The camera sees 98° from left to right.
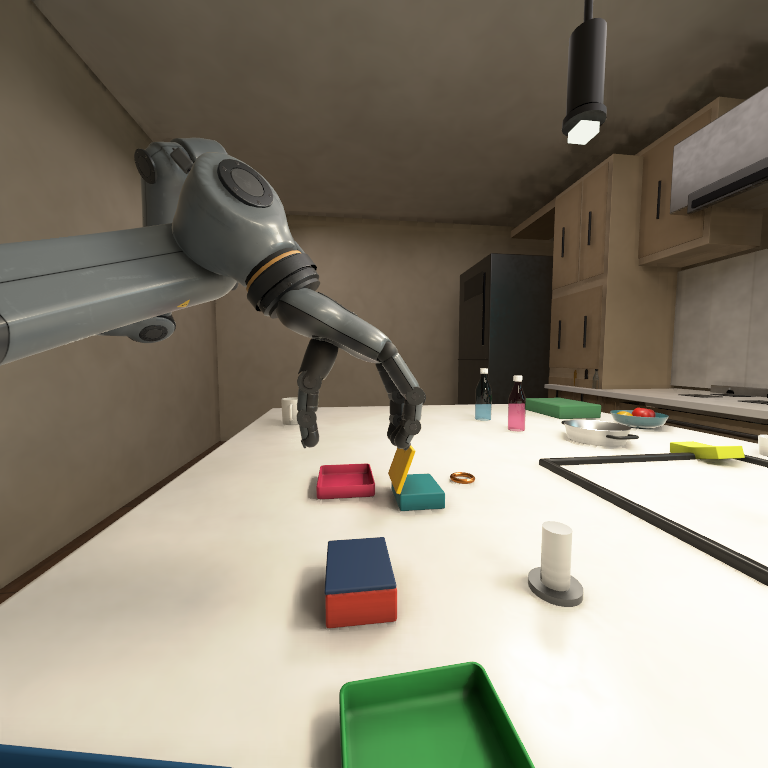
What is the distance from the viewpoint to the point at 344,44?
2.176 meters

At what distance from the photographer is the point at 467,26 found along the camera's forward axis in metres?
2.059

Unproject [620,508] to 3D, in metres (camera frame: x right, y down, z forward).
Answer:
(0.413, 0.217, 0.579)

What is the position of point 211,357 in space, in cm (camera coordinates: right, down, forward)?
(-237.9, -36.6, 457.5)

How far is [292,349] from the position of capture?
15.986 ft

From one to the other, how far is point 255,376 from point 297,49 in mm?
3612

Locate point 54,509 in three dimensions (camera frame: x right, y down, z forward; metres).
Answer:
(-2.037, 0.776, 2.051)

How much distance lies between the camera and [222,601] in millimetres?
357

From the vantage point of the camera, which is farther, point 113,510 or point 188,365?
point 188,365

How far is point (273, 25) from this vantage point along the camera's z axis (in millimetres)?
2052

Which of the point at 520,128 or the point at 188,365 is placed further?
the point at 188,365

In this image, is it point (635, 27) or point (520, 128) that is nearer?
point (635, 27)

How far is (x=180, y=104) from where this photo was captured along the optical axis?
2.688 metres

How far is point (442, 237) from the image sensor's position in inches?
198.38

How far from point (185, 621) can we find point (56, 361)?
2574 mm

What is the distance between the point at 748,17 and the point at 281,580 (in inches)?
147.27

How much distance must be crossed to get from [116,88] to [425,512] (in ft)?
12.462

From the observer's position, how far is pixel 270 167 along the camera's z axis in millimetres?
3571

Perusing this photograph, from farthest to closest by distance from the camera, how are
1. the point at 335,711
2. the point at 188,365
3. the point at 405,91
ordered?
the point at 188,365, the point at 405,91, the point at 335,711

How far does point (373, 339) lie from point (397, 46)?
9.545 feet

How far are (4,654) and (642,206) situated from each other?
4085 mm

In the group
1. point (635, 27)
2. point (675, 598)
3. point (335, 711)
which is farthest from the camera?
point (635, 27)

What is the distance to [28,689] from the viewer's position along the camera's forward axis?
26.2cm
